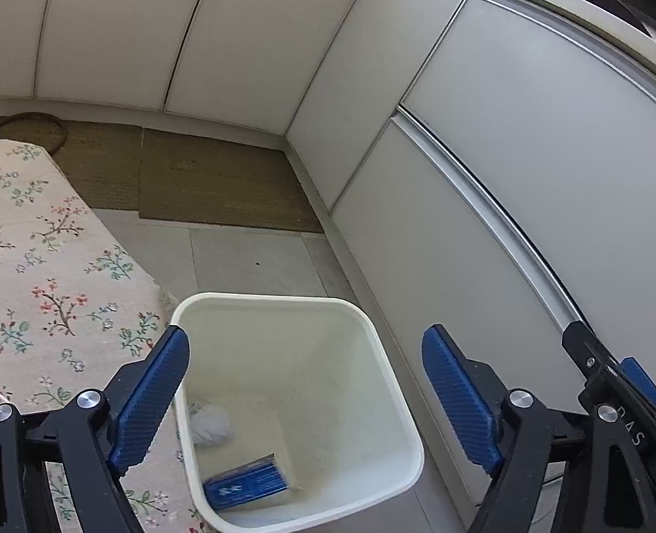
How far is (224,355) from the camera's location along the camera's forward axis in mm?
362

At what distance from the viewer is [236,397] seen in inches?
18.44

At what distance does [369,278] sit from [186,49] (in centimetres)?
73.0

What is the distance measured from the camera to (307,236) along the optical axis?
880mm

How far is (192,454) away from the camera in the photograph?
20.3 cm

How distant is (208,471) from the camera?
379 mm

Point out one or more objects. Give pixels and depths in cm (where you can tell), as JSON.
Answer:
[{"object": "small blue box", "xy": [247, 482], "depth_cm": 35.0}, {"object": "white bin", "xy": [395, 377]}, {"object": "crumpled white tissue", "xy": [211, 423], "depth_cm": 41.8}, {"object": "floral-clothed table", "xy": [5, 240]}]

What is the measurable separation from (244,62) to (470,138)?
0.640 m

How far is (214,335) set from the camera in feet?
1.085

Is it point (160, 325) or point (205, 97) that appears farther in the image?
point (205, 97)

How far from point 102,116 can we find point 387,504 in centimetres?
115.0

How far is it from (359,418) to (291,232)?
568mm

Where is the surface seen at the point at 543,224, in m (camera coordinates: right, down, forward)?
(0.306, -0.053, 0.408)

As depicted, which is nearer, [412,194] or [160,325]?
[160,325]

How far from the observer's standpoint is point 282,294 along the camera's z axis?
71.3 centimetres

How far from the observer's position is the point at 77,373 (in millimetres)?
196

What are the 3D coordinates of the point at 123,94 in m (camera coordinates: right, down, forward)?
(-0.546, -0.457, 0.704)

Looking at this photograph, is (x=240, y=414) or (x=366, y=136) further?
(x=366, y=136)
